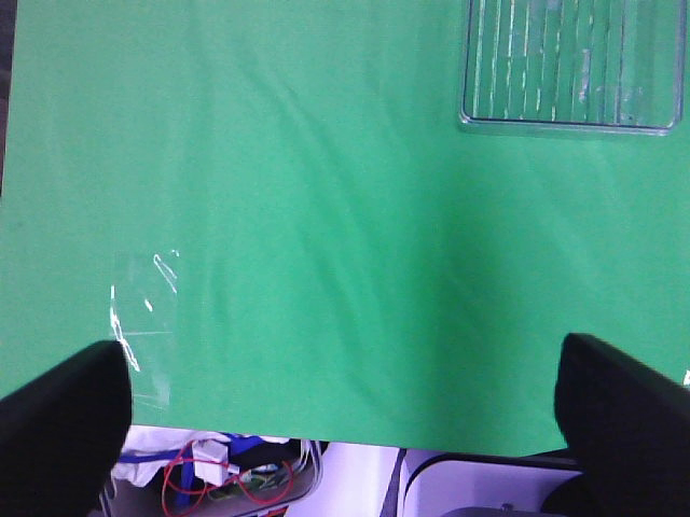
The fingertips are 0.26m off the table.
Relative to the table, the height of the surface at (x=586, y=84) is 0.00m.
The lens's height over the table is 0.38m.
